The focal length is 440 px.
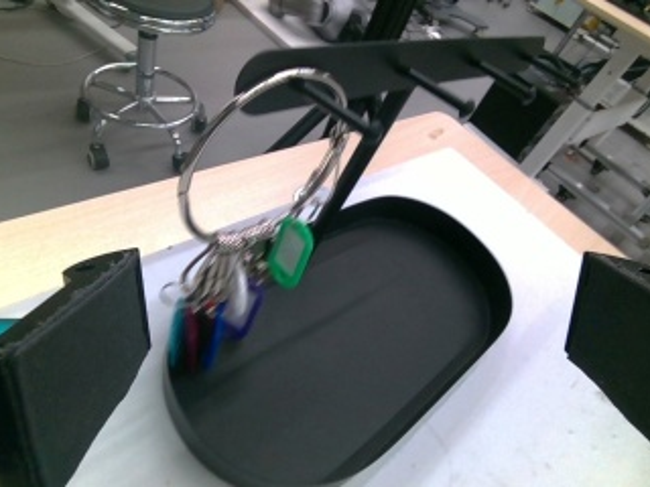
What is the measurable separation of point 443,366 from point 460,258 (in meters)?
0.118

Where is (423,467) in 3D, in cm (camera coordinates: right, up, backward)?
(6.1, -14.0, -27.4)

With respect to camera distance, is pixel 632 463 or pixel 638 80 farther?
pixel 638 80

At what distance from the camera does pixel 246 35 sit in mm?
2014

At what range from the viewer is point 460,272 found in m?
0.406

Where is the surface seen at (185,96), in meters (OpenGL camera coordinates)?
(-0.471, 0.498, -1.476)

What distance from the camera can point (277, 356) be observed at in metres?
0.289

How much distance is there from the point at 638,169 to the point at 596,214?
898 millimetres

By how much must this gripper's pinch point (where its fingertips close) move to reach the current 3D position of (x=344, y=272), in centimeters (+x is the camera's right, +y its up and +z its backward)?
(0.9, -1.6, -24.6)

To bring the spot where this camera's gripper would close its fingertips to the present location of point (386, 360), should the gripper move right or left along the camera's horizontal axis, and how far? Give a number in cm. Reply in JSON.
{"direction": "right", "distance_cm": 3.8}

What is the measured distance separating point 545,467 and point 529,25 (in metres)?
4.417

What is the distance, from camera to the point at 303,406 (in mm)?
272

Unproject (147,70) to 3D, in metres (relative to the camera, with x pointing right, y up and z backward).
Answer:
(-0.483, 0.472, -1.180)

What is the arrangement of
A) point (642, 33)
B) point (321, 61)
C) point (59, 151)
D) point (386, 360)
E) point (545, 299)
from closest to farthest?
point (321, 61) < point (386, 360) < point (545, 299) < point (59, 151) < point (642, 33)

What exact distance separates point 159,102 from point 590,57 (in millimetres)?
3414

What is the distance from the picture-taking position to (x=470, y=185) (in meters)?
0.525

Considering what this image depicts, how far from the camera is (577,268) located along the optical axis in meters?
0.486

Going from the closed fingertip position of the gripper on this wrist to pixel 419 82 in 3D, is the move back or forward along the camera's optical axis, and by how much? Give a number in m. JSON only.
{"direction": "forward", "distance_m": 0.084}

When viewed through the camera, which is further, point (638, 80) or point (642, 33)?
point (638, 80)

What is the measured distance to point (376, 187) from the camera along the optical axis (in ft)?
1.503

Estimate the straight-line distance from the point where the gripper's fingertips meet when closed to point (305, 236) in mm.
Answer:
105

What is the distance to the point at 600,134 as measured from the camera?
232.2 centimetres

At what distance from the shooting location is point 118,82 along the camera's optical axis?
4.530 ft

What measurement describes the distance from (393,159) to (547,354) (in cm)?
26.7

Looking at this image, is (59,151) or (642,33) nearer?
(59,151)

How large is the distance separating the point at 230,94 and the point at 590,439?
1.584 m

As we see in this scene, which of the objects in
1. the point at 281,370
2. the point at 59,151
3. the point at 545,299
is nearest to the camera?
the point at 281,370
